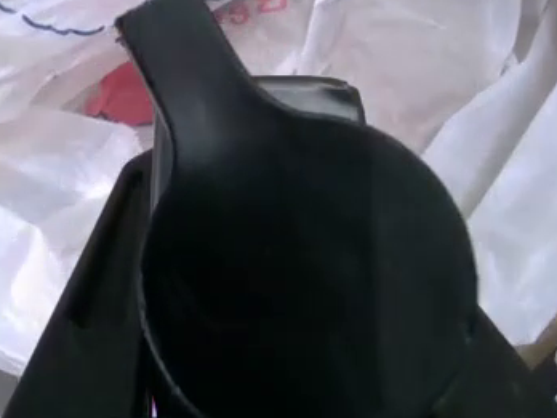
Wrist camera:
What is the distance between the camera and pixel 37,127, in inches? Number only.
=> 7.2
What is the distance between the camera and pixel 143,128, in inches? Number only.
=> 8.8
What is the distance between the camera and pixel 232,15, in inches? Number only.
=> 9.6
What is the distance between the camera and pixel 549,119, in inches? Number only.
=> 8.4
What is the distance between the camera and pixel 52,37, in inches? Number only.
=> 6.7
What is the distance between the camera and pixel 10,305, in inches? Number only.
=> 4.5
